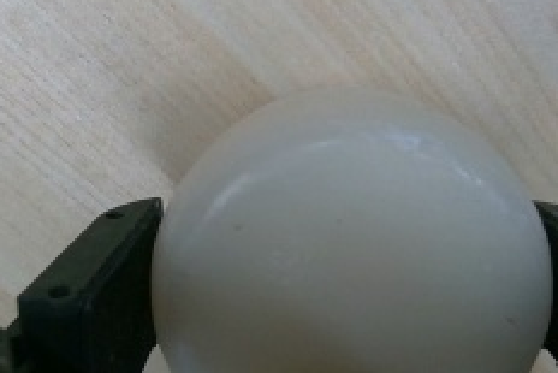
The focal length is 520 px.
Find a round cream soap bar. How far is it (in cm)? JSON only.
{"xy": [352, 277], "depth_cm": 6.8}
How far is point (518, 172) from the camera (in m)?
0.122
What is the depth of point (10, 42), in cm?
10.9
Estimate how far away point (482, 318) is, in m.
0.069
